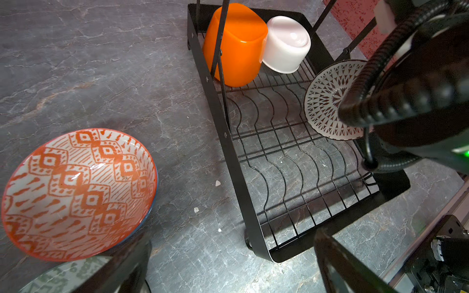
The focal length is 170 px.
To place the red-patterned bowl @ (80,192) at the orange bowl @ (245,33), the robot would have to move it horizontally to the right in the image.
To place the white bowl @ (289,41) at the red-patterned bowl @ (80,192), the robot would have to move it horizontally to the left in the image.
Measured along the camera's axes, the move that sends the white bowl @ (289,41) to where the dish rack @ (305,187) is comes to 22 millimetres to the right, 261 millimetres down and 21 millimetres back.
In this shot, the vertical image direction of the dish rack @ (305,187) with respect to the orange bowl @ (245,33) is down.
